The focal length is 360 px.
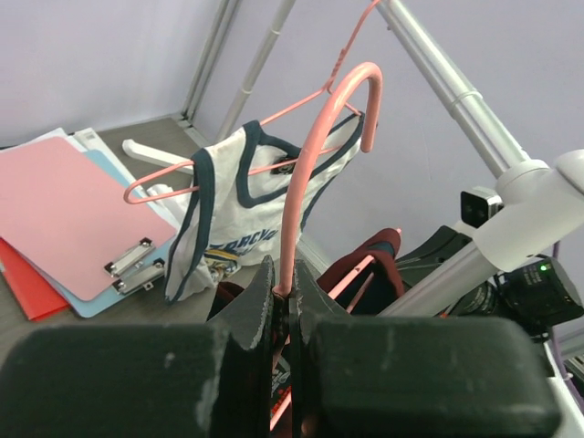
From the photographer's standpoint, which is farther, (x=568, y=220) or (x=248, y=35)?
(x=248, y=35)

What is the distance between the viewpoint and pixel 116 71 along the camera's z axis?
0.731m

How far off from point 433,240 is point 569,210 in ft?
0.824

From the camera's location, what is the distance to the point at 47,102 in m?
0.665

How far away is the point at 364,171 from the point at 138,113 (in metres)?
0.564

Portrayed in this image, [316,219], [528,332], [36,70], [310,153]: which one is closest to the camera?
[310,153]

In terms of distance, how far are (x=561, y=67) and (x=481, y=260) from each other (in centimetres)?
55.4

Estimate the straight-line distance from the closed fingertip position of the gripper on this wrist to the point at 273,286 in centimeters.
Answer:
2.3

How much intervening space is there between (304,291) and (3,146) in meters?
0.788

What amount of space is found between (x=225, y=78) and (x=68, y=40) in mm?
376

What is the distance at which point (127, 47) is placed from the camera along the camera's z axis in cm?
70.7

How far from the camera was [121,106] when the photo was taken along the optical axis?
2.665 ft

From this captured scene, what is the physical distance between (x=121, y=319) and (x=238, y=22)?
27.17 inches

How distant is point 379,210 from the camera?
0.827 m

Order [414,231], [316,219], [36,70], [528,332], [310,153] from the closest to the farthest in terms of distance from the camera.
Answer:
[310,153], [528,332], [36,70], [414,231], [316,219]

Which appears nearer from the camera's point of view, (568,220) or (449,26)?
(568,220)

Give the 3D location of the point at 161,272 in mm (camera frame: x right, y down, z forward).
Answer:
(-232, 91, 631)

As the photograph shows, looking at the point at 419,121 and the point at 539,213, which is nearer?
the point at 539,213

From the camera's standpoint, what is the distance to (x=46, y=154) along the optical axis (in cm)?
66.7

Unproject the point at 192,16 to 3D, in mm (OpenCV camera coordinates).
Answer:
(-218, -446, 776)

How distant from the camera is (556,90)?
566 mm

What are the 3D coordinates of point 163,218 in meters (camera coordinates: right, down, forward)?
(-0.257, -0.005, 0.712)

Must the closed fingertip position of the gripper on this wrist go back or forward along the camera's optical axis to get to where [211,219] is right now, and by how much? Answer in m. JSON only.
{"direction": "forward", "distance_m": 0.256}

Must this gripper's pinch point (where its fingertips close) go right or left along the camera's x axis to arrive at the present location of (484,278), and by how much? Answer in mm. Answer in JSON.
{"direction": "right", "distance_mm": 105}

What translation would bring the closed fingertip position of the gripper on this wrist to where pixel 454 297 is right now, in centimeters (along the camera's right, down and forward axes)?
(9.5, 2.5, 5.3)

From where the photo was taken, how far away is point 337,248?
93.4cm

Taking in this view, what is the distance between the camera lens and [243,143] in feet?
1.108
